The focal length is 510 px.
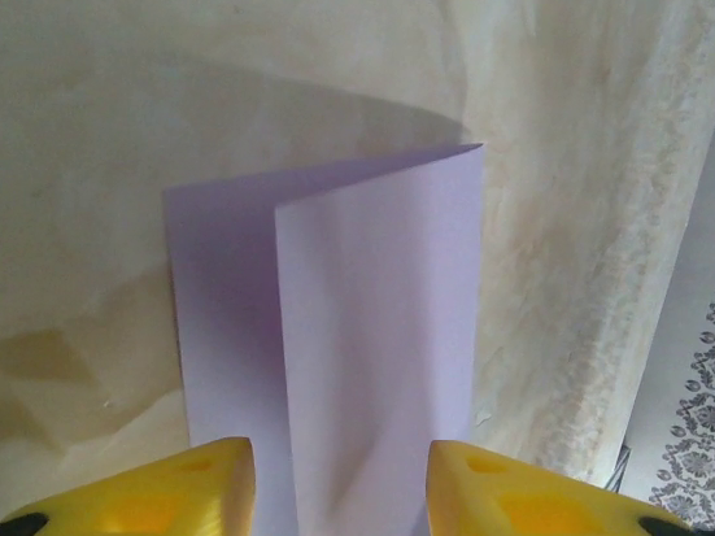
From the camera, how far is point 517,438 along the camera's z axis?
0.255 m

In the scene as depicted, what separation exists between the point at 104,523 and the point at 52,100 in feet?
0.183

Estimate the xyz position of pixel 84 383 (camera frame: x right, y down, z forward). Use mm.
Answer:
(-41, 17, 74)

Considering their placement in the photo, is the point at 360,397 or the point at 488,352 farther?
the point at 488,352

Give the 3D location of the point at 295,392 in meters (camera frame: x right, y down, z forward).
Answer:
(-0.013, 0.026, 0.106)

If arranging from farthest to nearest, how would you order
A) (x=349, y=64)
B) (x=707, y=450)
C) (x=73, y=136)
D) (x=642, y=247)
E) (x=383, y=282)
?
(x=707, y=450), (x=642, y=247), (x=383, y=282), (x=349, y=64), (x=73, y=136)

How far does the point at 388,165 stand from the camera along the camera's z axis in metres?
0.117

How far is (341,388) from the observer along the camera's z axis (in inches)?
4.75

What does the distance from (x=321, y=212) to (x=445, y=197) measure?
0.048 m

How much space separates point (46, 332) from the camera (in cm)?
6.8

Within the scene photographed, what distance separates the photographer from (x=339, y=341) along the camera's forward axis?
0.378ft

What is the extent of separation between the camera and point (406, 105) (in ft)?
0.391

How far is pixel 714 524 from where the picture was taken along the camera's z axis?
59.8 centimetres

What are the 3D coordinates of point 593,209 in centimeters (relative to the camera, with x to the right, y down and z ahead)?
(11.8, -2.9, 25.9)

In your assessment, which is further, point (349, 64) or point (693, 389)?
point (693, 389)

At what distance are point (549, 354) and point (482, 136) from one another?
0.151 metres

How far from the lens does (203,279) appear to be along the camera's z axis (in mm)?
87

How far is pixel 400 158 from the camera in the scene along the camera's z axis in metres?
0.121

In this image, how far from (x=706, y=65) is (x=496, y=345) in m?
0.338

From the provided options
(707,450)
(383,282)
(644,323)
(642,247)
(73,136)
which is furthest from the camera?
(707,450)

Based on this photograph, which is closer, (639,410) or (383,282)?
(383,282)

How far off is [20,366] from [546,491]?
0.247ft

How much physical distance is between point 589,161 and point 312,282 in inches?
7.11
